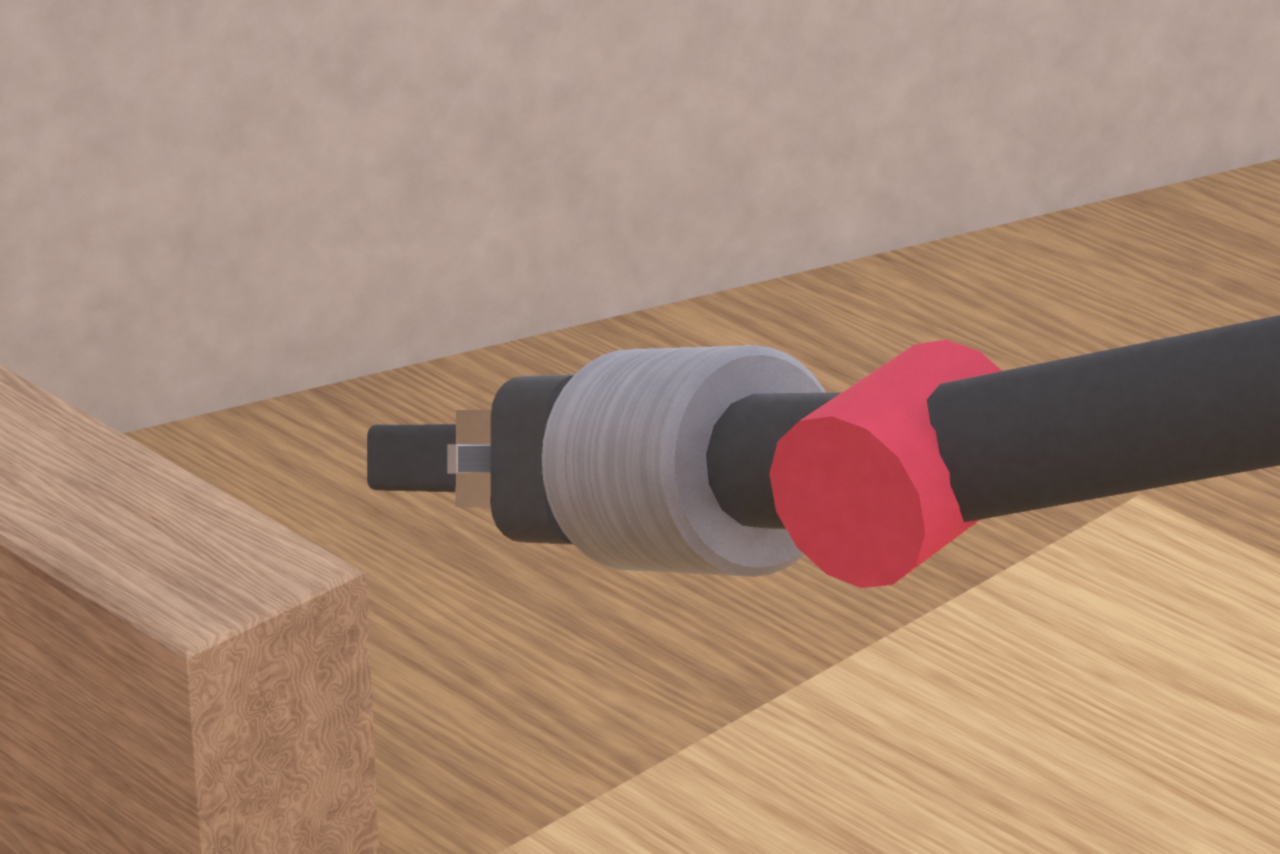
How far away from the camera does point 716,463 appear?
1148mm

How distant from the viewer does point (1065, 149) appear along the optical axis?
13.295ft

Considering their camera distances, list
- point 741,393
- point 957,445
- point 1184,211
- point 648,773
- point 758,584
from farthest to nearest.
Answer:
point 1184,211 > point 758,584 > point 648,773 > point 741,393 > point 957,445

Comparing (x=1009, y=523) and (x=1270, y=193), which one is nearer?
(x=1009, y=523)

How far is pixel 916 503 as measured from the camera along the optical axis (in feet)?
3.509

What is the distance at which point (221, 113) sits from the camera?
139.82 inches

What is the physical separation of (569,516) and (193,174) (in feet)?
7.951

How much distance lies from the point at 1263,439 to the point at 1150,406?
1.31 inches

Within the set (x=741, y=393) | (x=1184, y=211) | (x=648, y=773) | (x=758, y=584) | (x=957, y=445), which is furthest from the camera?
(x=1184, y=211)

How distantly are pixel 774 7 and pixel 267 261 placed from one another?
0.589 metres

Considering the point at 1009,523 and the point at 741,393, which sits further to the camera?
the point at 1009,523

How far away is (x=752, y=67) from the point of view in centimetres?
381.3

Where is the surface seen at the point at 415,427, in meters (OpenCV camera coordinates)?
(-0.079, 0.000, 1.304)

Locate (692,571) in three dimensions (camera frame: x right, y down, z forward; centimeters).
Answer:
(1.7, 4.6, 117.7)

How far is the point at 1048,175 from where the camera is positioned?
405.7cm

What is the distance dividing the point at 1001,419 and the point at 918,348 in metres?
0.058

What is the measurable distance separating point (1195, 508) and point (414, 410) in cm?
77.9

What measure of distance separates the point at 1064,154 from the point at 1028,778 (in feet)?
7.859

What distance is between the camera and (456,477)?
4.134 feet

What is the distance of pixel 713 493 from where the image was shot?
115.3cm

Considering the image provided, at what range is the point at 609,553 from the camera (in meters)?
1.194

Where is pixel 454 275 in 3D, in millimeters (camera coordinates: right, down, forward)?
(-188, -154, 3757)

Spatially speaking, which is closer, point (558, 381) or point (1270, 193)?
point (558, 381)
